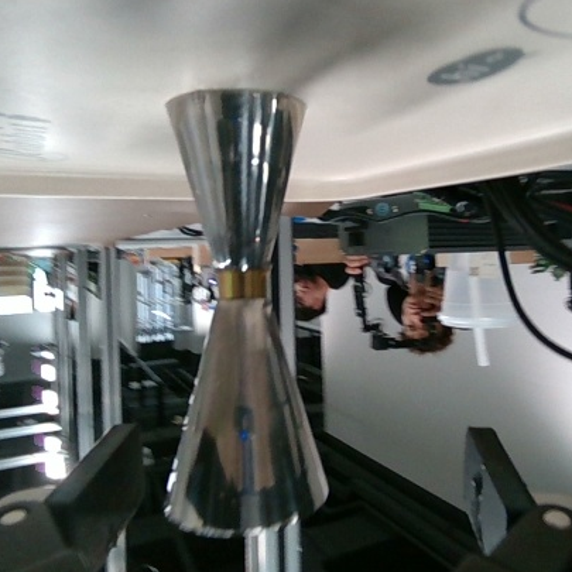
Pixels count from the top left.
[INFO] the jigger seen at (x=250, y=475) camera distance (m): 0.13
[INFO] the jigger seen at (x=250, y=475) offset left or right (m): left by 0.01
